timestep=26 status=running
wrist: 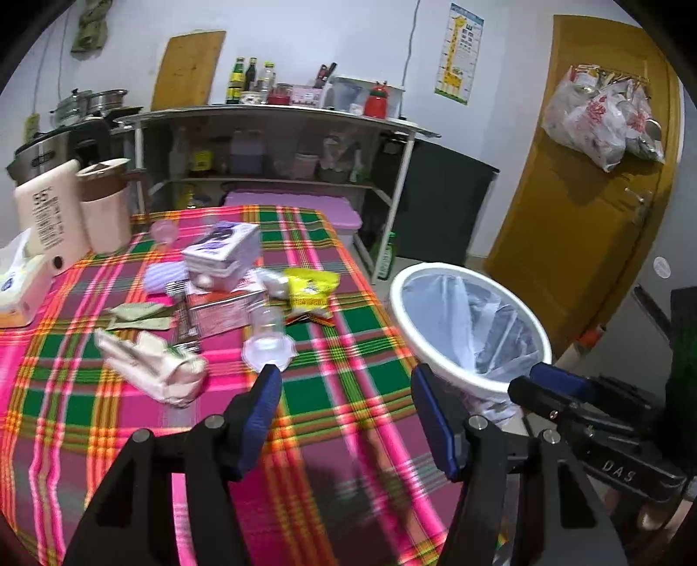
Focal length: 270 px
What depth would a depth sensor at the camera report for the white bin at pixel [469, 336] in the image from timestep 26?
431 mm
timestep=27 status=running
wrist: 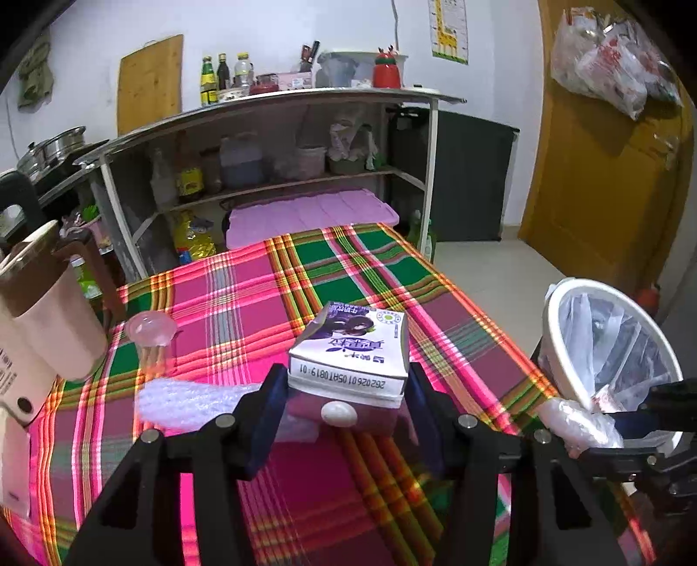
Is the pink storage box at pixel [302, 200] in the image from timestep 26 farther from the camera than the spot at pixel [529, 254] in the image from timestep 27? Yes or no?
no
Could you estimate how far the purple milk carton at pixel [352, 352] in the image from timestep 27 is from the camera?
113 mm
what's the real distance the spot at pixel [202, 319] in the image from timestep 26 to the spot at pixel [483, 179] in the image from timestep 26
1538 mm
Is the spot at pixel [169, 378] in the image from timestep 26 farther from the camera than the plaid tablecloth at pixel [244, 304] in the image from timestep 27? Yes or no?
no
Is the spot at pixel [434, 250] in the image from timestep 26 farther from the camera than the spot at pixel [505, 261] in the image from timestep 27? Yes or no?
yes
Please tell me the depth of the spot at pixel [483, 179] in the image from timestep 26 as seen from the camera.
1243 mm
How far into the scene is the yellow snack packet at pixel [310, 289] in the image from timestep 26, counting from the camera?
254 mm
